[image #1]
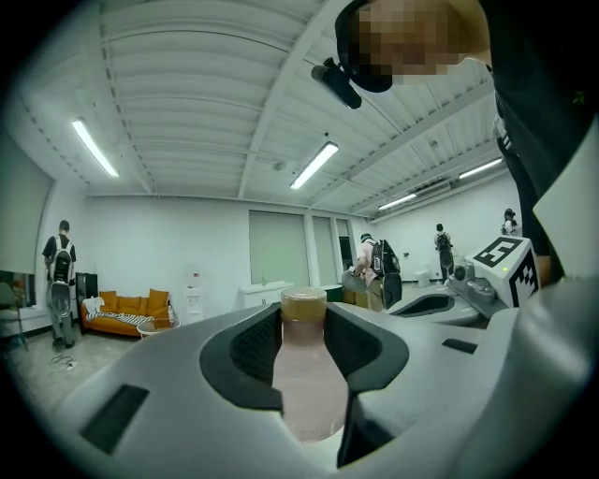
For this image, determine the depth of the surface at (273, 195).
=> Roughly 3.75m from the viewpoint.
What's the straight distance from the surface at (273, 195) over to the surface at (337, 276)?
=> Roughly 3.35m in a straight line.
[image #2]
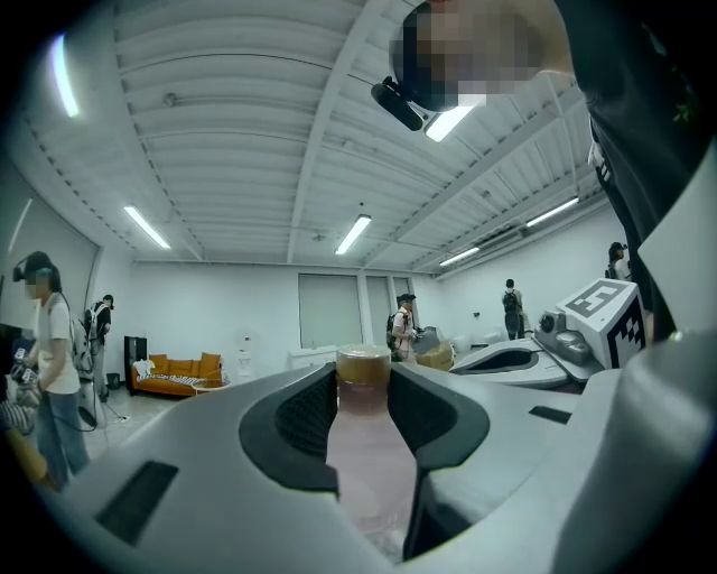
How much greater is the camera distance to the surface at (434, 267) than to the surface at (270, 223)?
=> 3.16m, approximately.
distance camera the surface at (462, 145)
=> About 1.56m.
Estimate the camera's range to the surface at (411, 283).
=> The surface at (411, 283) sits about 5.92m away.
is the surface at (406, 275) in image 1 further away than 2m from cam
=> yes
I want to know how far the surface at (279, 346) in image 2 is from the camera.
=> Roughly 3.62m.
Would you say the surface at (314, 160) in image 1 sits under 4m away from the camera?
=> yes
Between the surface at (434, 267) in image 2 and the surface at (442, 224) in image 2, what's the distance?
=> I'd say 2.71m.
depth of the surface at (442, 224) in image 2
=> Depth: 3.46m.
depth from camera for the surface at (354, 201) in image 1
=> 4.67m, roughly.
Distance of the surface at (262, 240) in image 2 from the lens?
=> The depth is 3.24m.
